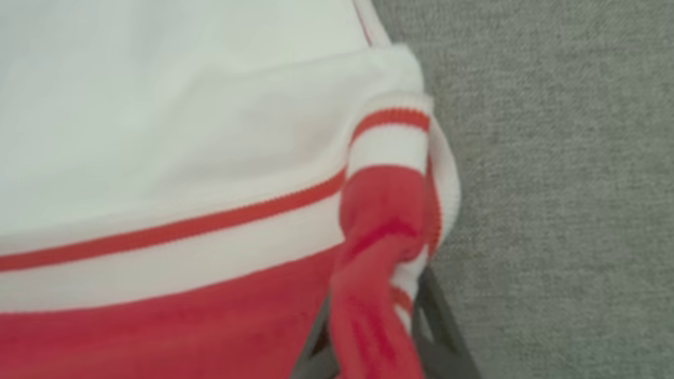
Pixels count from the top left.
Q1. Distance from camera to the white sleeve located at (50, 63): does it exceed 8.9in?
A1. No

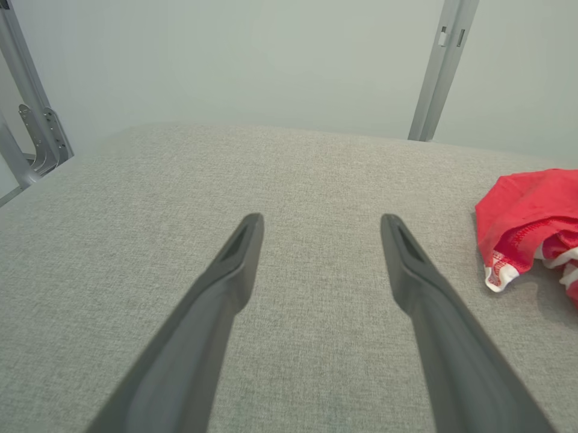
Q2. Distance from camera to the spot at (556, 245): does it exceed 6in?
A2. Yes

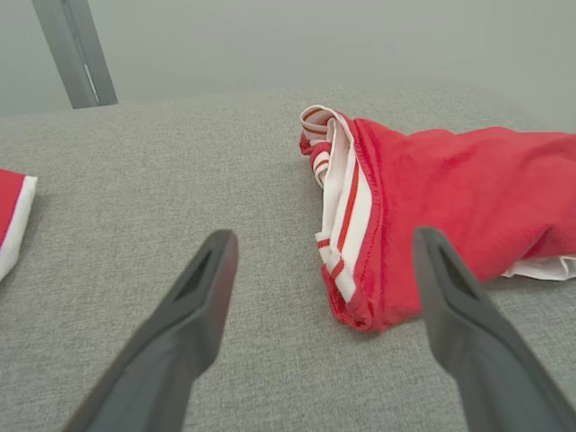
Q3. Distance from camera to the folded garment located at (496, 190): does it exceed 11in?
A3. No

